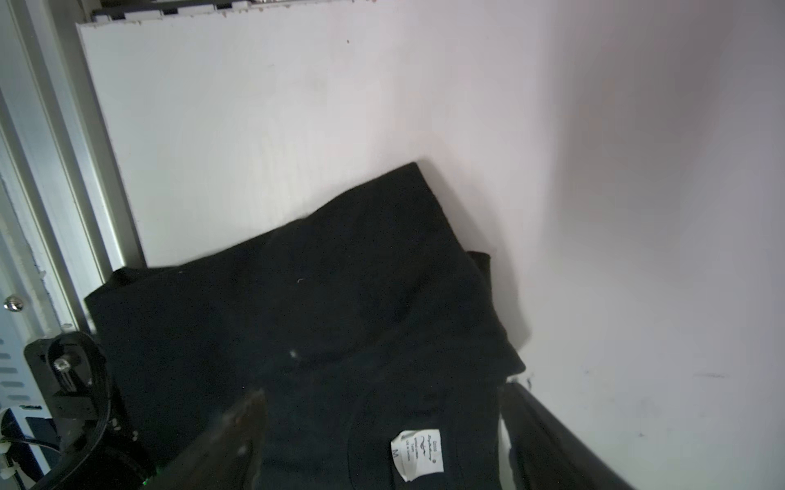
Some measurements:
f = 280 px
Question: Fingertips: closer than 140 millimeters to the black t-shirt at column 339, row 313?
Answer: yes

Question: Tell me the end-effector-frame translation to the sticker. A rough figure will do.
Answer: 17 millimeters right / 95 millimeters down / 36 millimeters forward

